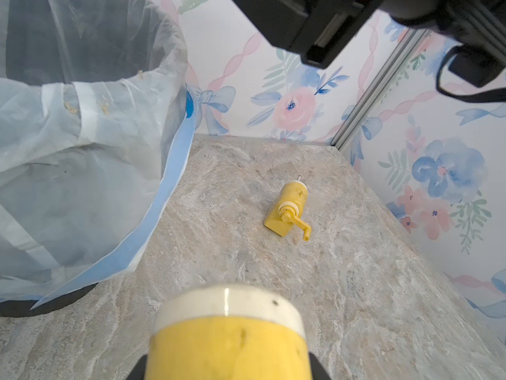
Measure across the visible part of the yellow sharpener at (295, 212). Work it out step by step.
Actual span: about 8.9 cm
Edges: (282, 236), (307, 192)
Apparent span = sqrt((307 - 282)^2 + (236 - 192)^2) = 51 px
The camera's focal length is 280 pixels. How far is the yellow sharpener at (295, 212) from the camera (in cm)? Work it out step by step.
Depth = focal length * actual span / apparent span = 280 * 8.9 / 51 = 48.9 cm
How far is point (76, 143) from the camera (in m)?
0.143
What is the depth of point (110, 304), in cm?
34.9
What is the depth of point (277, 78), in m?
0.671
